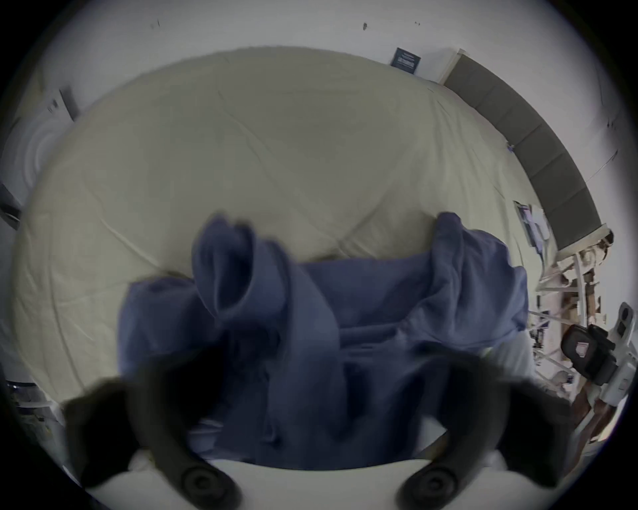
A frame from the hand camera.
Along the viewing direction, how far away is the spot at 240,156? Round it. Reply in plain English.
About 0.17 m from the camera.
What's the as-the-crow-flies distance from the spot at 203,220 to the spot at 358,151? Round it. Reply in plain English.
Close to 0.19 m.
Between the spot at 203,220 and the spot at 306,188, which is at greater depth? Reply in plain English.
Probably the spot at 306,188.
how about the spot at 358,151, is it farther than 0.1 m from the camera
Yes.
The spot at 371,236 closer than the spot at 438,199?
Yes.
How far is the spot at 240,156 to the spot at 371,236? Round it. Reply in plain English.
0.16 m or so.
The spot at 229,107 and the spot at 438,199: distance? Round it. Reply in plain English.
Roughly 0.32 m in a straight line.
